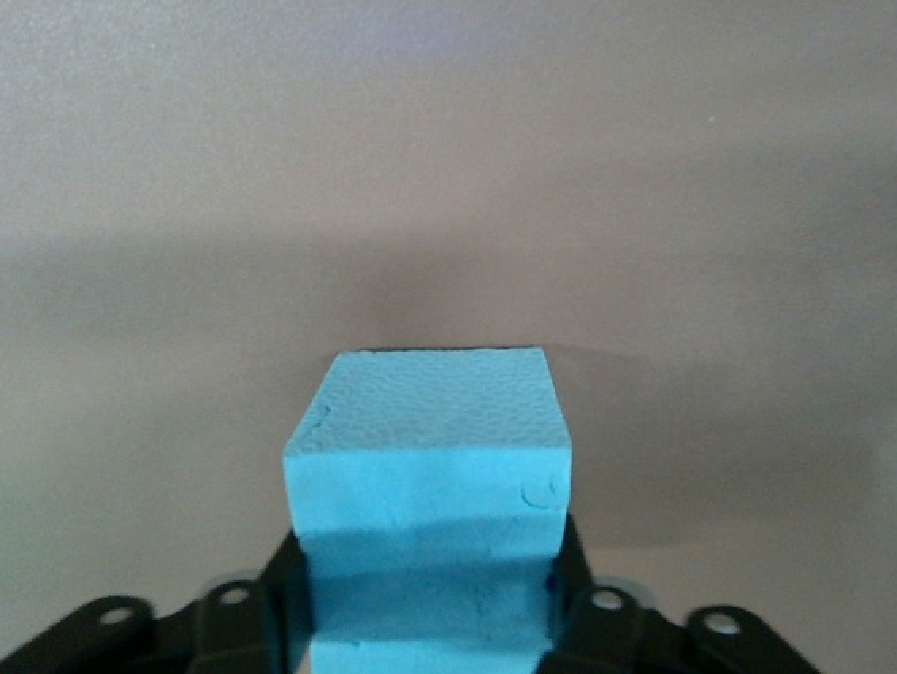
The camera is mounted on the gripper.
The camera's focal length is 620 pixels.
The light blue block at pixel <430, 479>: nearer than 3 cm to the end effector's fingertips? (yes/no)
No.

